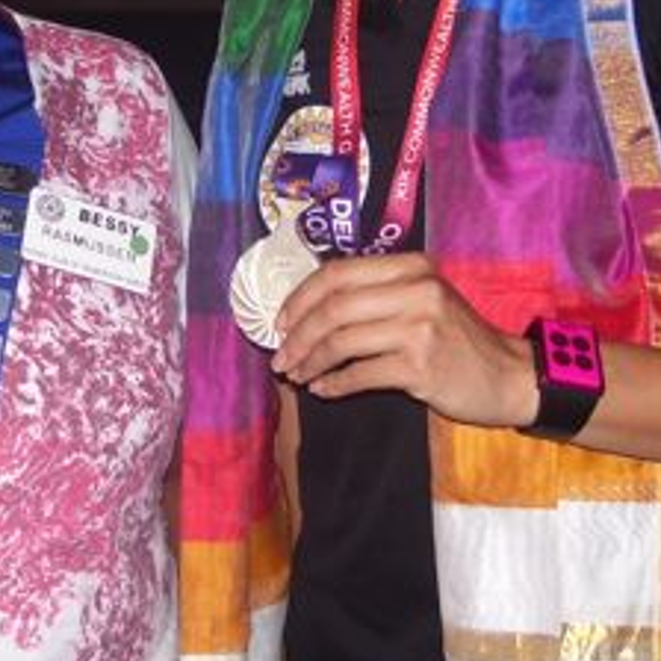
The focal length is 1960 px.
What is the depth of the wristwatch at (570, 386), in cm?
112.0
